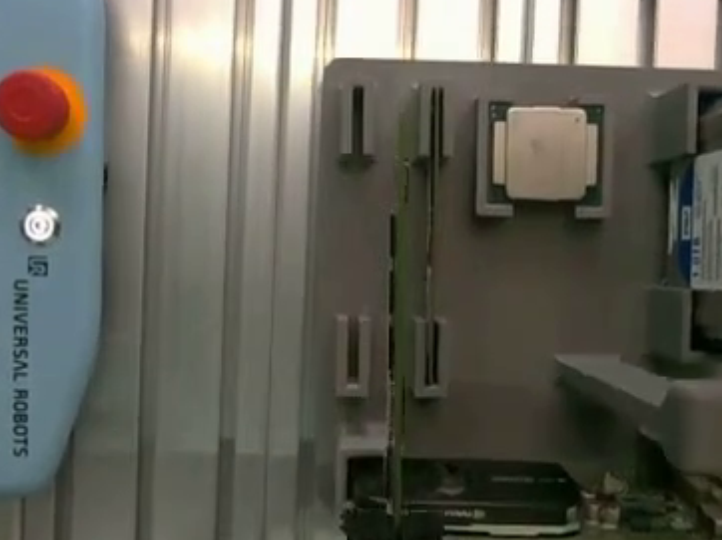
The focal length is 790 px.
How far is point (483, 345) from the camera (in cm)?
38.3
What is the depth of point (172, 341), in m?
0.385
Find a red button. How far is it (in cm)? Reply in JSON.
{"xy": [28, 102], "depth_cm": 32.1}
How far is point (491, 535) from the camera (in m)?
0.312
